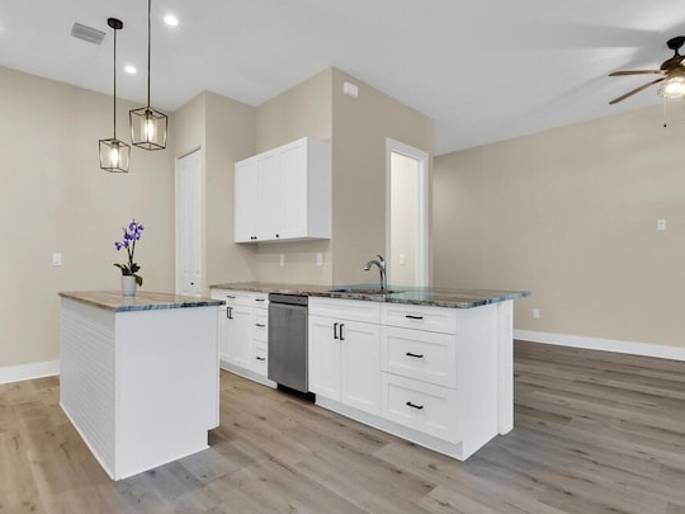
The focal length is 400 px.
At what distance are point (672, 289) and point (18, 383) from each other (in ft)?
21.9

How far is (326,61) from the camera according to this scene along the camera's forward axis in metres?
3.63

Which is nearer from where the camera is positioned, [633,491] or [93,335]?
[633,491]

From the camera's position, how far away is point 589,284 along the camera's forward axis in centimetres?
485

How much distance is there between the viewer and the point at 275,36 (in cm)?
325

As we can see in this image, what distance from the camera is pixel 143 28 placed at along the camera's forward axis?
126 inches

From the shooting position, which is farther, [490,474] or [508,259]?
[508,259]

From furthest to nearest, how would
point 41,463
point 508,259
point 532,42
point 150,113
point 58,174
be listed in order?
point 508,259, point 58,174, point 532,42, point 150,113, point 41,463

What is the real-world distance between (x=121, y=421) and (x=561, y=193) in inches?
209

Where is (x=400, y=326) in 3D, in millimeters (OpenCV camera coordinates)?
(354, 425, 2391)

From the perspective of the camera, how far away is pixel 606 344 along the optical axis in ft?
15.3

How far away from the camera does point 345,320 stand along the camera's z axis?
2.74 meters

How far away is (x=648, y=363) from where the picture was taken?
13.3 ft

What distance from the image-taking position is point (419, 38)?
327cm

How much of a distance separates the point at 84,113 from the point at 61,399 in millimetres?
2873

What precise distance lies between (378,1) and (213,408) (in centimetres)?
289

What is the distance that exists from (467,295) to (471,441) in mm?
854

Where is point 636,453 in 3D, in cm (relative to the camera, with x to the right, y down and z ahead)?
(167, 112, 217)

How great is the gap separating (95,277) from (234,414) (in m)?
2.49

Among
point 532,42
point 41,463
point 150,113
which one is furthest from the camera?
point 532,42

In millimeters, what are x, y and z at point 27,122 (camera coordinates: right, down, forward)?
(-2969, -1264, 3939)

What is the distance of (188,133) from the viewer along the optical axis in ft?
15.1

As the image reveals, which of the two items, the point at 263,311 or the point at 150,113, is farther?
the point at 263,311
